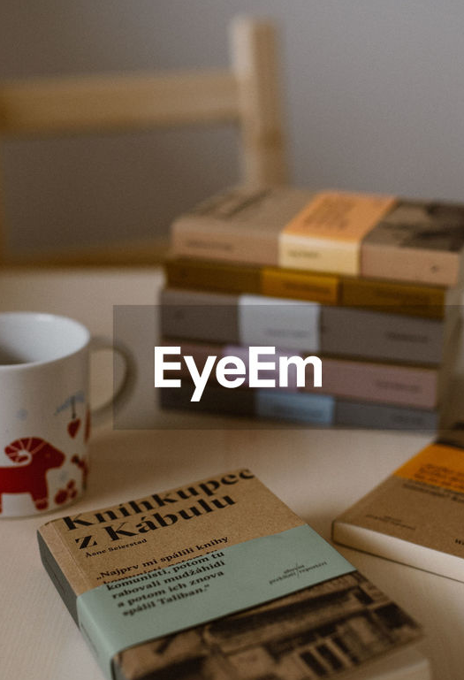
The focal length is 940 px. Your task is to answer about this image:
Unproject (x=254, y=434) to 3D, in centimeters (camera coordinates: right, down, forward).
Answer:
(2, 7, 68)

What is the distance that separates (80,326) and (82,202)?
1.47m

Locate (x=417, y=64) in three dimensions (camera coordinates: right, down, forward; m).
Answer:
(0.40, -0.59, 2.02)

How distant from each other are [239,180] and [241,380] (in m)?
1.38

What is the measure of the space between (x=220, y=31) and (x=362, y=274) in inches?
56.6

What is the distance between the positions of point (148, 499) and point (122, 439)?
15cm

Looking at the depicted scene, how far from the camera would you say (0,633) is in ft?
1.54

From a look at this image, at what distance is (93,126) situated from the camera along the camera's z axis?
111 cm

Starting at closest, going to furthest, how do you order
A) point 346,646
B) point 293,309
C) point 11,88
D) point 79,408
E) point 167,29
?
point 346,646
point 79,408
point 293,309
point 11,88
point 167,29

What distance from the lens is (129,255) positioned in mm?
1186

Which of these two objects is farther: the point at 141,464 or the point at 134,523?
the point at 141,464

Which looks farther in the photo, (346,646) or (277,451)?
(277,451)

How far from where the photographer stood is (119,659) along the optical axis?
0.40 meters

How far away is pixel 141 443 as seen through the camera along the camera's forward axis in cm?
67

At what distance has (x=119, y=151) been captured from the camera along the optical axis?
78.5 inches

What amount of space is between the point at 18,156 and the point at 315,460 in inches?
59.4

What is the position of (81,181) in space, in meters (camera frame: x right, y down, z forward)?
(-0.32, -0.34, 2.01)

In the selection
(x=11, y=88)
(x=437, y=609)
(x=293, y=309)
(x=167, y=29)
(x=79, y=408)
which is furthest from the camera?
(x=167, y=29)

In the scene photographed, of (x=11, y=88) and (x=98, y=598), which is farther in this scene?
(x=11, y=88)

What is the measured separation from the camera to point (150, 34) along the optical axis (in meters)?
1.94

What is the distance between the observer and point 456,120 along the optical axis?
2073 millimetres

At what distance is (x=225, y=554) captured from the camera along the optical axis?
1.56ft

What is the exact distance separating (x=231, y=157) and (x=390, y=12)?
45 cm
